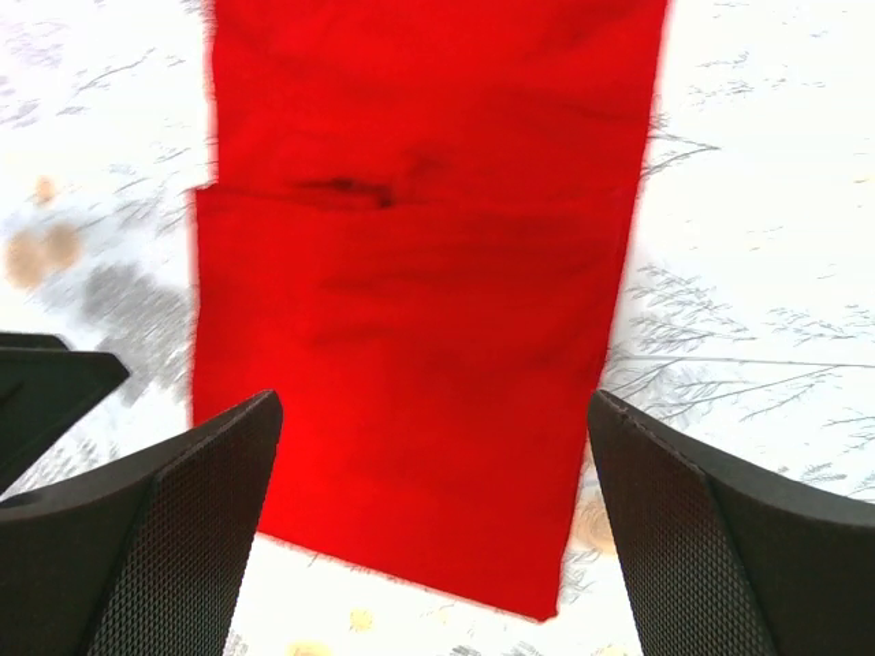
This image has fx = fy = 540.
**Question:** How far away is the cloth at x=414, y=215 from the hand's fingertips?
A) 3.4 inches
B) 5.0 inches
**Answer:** B) 5.0 inches

